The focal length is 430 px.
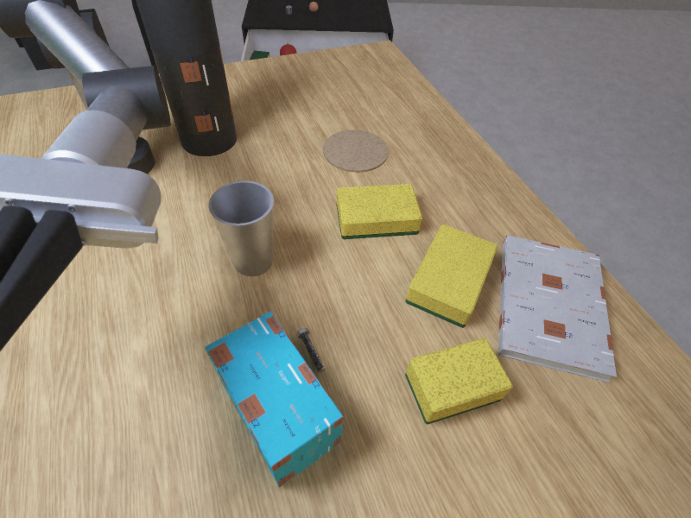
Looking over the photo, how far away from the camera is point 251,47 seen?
1.683 metres

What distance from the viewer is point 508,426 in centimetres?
42.3

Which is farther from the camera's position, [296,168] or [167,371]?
[296,168]

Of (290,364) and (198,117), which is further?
(198,117)

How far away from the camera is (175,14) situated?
50.4cm

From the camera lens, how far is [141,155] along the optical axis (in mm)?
608

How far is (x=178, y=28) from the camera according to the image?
0.517 metres

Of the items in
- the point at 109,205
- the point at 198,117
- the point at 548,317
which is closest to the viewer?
the point at 109,205

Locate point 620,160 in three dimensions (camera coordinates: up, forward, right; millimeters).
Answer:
(483, 2087, 1344)

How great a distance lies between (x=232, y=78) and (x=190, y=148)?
0.755 feet

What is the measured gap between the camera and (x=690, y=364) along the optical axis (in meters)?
0.473

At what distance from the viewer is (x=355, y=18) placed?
168.2 cm

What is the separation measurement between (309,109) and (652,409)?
64.9cm

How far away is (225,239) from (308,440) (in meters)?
0.235

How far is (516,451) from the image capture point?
1.342 ft

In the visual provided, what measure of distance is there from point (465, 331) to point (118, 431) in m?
0.371

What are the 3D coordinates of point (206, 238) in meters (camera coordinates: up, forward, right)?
(0.027, 0.560, -0.182)
